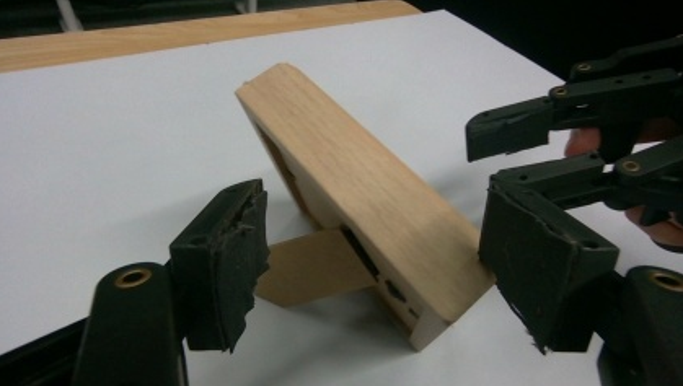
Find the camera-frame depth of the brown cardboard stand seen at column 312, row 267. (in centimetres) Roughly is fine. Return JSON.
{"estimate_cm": 17}
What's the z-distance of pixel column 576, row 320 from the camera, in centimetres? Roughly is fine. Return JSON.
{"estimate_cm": 7}
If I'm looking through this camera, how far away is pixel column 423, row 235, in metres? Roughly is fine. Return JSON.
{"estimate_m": 0.11}
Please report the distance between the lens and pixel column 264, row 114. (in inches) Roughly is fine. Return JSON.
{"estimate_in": 5}
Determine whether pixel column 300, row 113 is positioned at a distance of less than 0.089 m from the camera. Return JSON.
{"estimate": false}
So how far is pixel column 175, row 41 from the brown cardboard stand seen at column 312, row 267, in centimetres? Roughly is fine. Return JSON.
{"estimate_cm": 36}
